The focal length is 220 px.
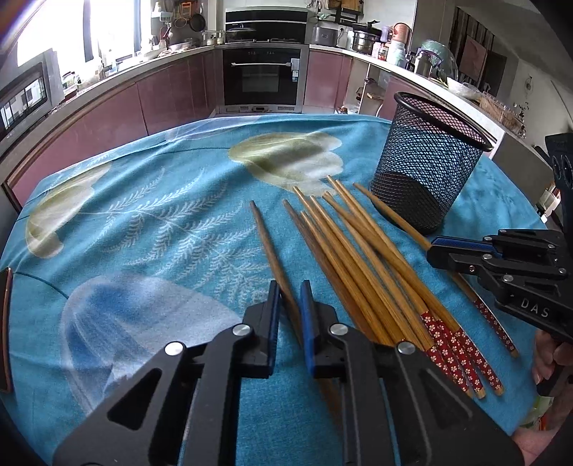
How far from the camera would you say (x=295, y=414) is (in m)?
0.085

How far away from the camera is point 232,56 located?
158.2 centimetres

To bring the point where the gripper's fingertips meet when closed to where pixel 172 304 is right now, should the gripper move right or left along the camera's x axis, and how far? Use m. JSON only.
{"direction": "left", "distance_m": 0.071}

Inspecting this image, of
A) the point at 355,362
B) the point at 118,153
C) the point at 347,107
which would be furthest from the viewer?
the point at 347,107

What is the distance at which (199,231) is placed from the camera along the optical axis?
15.4 cm

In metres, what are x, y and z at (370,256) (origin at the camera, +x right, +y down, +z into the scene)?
(0.058, 0.018, 0.150)

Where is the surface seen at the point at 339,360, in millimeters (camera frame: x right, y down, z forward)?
(18, 46, 68)

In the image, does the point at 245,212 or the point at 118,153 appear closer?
the point at 245,212

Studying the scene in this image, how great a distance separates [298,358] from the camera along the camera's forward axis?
106 mm

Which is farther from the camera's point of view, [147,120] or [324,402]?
[147,120]

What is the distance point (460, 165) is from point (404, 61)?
1.431 meters

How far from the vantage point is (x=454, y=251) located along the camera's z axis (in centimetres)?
12.1

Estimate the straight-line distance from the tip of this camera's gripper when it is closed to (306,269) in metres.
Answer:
0.021

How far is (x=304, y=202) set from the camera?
0.598 feet

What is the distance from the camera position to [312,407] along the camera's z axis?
0.088 m

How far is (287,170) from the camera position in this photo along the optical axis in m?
0.211

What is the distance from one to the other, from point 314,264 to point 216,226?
0.077 meters

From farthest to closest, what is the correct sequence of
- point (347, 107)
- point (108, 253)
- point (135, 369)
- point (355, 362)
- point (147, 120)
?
point (347, 107), point (147, 120), point (108, 253), point (135, 369), point (355, 362)

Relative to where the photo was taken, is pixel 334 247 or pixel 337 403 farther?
pixel 334 247

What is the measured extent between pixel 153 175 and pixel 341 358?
22.9 cm

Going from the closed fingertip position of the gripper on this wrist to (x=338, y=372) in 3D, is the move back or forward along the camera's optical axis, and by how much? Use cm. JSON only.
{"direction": "back", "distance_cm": 6.5}

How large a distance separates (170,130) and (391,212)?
0.285 m

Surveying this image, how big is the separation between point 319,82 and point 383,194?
2.251m

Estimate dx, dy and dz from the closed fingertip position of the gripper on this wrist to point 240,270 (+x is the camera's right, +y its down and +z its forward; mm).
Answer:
(-31, -10, 8)

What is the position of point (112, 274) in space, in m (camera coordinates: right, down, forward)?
(-0.131, 0.032, 0.123)

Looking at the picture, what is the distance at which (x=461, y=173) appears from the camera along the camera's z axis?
120 mm

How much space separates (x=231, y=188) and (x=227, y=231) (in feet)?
0.159
